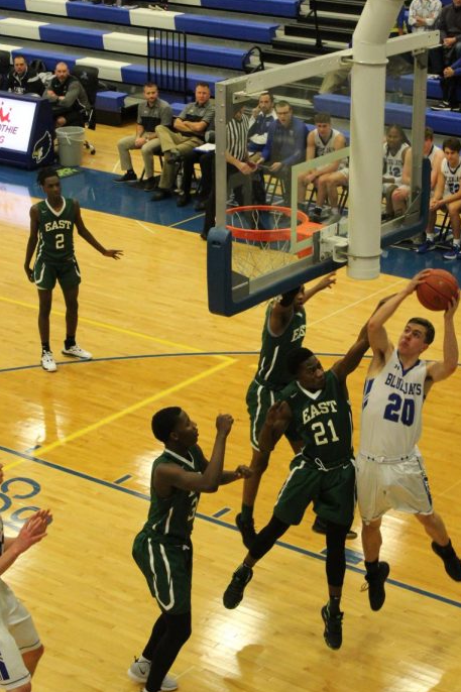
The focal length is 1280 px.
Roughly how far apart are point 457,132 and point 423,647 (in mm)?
9667

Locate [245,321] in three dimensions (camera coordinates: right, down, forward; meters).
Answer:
(0.14, -0.22, 11.55)

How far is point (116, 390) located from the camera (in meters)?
10.1

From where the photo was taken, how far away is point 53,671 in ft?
21.9

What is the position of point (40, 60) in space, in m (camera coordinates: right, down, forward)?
(-2.75, -4.14, 18.47)

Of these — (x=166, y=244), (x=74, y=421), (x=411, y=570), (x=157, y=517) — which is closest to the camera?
(x=157, y=517)

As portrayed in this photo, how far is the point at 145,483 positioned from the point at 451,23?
9234 millimetres

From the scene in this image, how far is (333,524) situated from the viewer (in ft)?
21.5

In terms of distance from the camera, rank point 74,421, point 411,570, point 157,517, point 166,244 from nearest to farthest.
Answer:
point 157,517
point 411,570
point 74,421
point 166,244

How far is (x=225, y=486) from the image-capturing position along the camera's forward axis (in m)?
8.66

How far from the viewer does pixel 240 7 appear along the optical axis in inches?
749

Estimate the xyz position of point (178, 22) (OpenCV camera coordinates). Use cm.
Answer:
(-79, -486, 1911)

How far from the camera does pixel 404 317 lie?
37.7 ft

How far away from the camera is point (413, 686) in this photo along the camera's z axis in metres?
6.49

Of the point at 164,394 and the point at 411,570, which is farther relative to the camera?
the point at 164,394

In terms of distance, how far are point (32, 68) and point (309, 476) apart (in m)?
12.6

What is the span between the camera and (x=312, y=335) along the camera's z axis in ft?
36.4

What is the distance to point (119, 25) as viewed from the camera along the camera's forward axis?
20.0 metres

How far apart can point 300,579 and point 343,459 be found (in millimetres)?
1192

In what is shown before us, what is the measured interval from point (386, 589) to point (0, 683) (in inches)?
103

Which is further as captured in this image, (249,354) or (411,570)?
(249,354)

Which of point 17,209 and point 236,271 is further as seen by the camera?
point 17,209

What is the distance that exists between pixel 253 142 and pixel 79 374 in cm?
452
